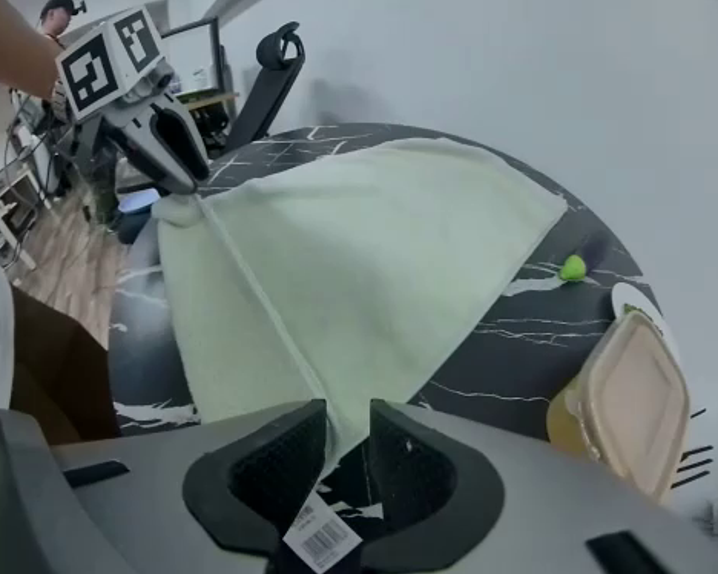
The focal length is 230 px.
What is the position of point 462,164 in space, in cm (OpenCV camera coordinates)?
(19.0, -22.2, 37.9)

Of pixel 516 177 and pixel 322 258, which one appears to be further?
pixel 516 177

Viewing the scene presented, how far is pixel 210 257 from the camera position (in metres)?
0.191

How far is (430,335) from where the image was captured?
0.162m

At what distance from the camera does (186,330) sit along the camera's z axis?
5.80 inches

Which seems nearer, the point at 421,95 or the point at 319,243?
the point at 319,243

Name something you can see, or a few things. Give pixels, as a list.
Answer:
- barcode tag (318,534)

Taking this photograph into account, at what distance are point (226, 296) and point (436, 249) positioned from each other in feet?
0.638

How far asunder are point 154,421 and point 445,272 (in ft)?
0.832

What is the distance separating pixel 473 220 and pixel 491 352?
17.4 cm

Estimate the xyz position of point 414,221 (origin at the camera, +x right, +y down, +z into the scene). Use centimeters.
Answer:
(6.2, -7.1, 24.7)

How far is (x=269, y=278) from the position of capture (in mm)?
180

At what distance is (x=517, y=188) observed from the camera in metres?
0.354

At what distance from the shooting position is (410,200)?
275 millimetres

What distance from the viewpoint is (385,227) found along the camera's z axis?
234 millimetres

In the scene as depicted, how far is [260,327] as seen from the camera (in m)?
0.153

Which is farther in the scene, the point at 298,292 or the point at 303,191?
the point at 303,191

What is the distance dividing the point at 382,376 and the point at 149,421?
158 millimetres
